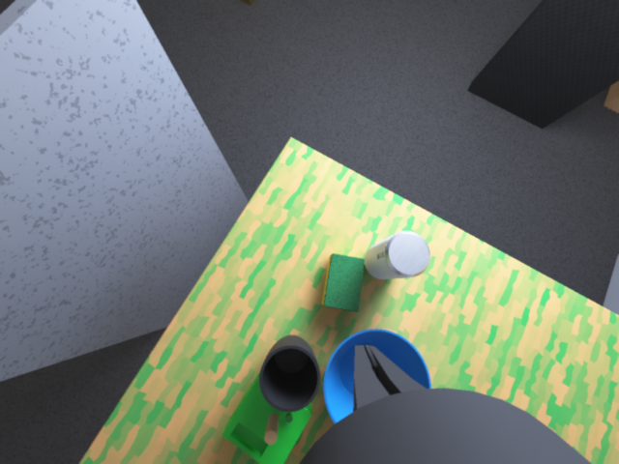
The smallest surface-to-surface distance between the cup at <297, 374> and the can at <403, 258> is 6.1 inches.
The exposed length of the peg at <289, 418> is 0.3 inches.
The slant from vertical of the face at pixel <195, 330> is 90 deg.
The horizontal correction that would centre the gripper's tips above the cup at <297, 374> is 3.4 inches.
